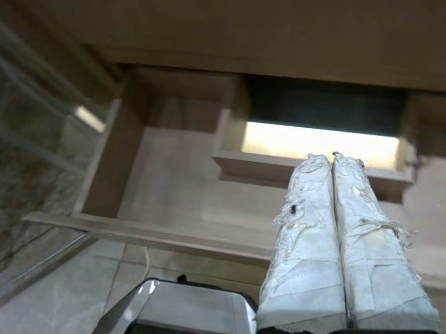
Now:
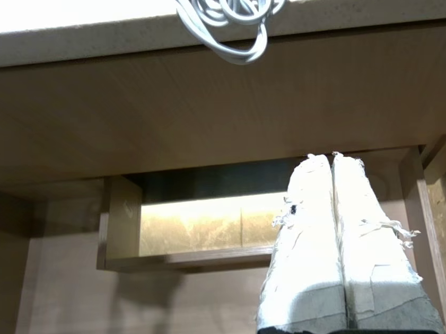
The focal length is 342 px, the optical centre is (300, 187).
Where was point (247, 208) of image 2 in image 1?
[349, 143]
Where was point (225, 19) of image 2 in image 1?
out of view
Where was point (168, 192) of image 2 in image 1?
[275, 112]
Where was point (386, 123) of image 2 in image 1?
out of view
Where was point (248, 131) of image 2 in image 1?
[404, 38]
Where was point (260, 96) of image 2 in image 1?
out of view
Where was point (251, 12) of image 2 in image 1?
out of view
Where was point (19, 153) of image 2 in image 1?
[186, 19]
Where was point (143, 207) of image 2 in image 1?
[250, 120]
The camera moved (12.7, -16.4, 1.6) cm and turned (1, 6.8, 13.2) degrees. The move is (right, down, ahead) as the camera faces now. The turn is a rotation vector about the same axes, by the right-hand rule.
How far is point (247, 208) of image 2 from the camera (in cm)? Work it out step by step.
In image 1: (349, 143)
Lens distortion: small
Corrected for the turn = (349, 143) rotated by (-1, -6.8, -13.2) degrees = (298, 144)
Parallax in y = 144 - 208 = -64 px
Pixels from centre = 144 - 187 = -43 px
Depth = (focal length * move down - pixels from centre * move ahead) / parallax = (342 * (-16.4) - (-43) * 1.6) / (-64) = (-5608.8 - (-68.8)) / (-64) = -5540 / (-64) = 86.6 cm
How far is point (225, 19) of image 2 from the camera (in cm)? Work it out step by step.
In image 1: out of view, so can't triangulate
Depth ~ 26.5 cm
